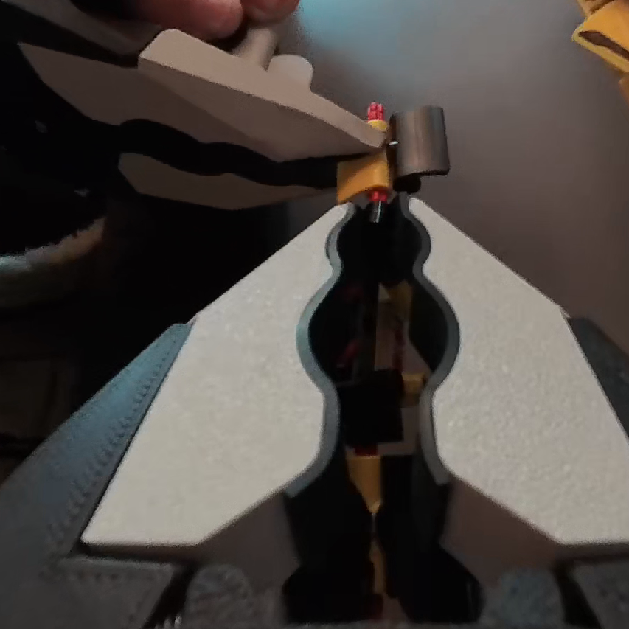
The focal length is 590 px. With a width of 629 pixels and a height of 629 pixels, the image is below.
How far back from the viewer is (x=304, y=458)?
75mm

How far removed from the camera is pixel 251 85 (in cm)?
15.0

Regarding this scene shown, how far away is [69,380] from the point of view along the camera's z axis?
37.2 cm

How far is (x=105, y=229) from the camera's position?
30.6 centimetres

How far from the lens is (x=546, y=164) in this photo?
16.5 cm

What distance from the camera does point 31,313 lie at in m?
0.345

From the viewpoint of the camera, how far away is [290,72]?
199 millimetres

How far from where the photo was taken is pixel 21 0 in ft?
0.498

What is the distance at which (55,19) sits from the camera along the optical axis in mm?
151
